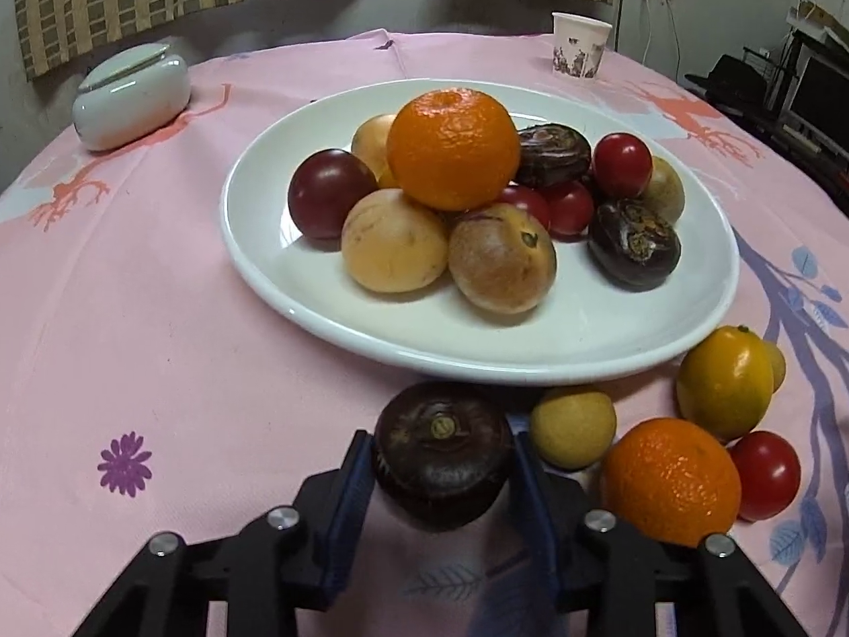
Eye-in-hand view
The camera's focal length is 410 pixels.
> If the arm must stay on the far side of the paper cup from the dark brown round fruit @ (441,442), which side of the paper cup should it be on, left or right?
Right.
> Which of the image's two halves, right or left, should you print if you want the paper cup in the print?
Right.
> If a point cloud filter discards everything nearer than a cutoff distance, which of the paper cup or the dark brown round fruit @ (441,442) could survive while the other is cut?
The paper cup.
